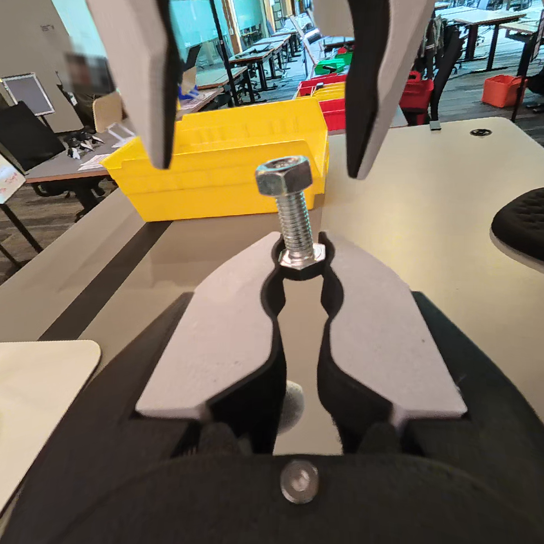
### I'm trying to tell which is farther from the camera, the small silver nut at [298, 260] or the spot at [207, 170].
the spot at [207, 170]

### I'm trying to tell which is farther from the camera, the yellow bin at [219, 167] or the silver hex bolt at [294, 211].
the yellow bin

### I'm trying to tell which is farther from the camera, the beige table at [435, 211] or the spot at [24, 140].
the spot at [24, 140]

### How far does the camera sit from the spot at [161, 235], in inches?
19 inches

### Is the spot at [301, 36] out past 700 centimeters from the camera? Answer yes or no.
no

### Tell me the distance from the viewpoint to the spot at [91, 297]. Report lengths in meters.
0.40 meters

